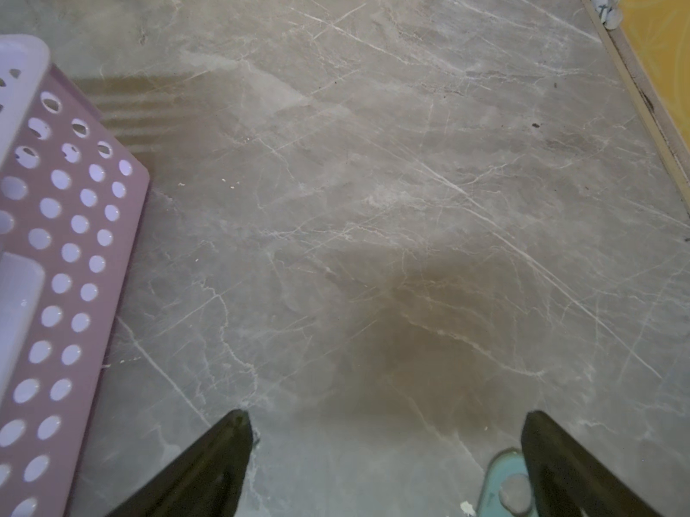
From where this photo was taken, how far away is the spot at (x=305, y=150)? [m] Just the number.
0.223
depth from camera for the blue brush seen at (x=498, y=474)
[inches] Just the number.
5.5
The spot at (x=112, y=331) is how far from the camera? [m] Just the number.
0.186
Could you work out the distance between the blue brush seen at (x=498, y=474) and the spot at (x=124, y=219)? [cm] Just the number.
24.9
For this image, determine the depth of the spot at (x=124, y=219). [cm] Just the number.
19.1
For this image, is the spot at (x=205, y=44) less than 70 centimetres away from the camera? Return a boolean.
true
